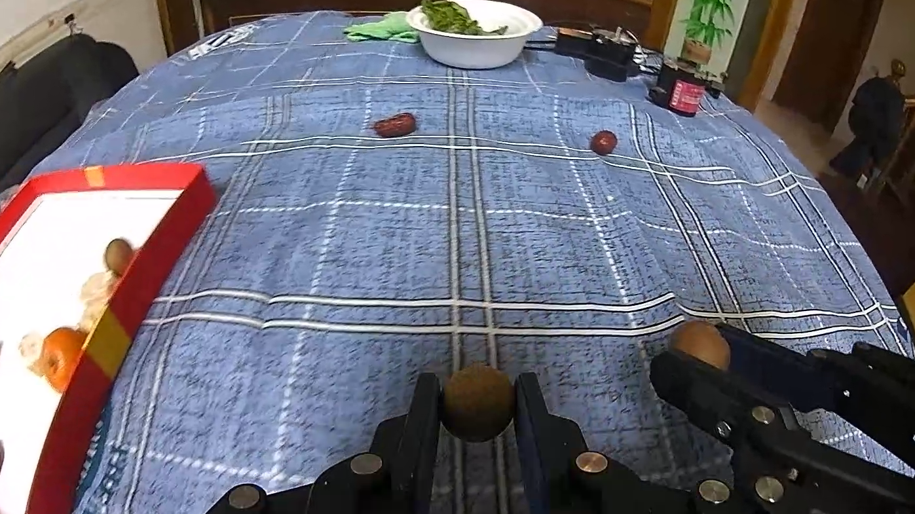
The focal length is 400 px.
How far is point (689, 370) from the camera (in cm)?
11.2
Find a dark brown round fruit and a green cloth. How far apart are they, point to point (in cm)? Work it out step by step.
Dark brown round fruit: pixel (478, 399), depth ≈ 10.8 cm
Green cloth: pixel (394, 27), depth ≈ 45.9 cm
Gap in the image plane ≈ 39.2 cm
Depth gap = 45.9 − 10.8 = 35.1 cm
Straight-line distance = √(gap in the image plane² + depth gap²) = √(39.2² + 35.1²) = 52.6 cm
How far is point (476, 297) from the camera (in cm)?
19.1
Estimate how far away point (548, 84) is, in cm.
37.9
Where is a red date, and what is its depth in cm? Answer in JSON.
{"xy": [401, 125], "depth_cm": 28.1}
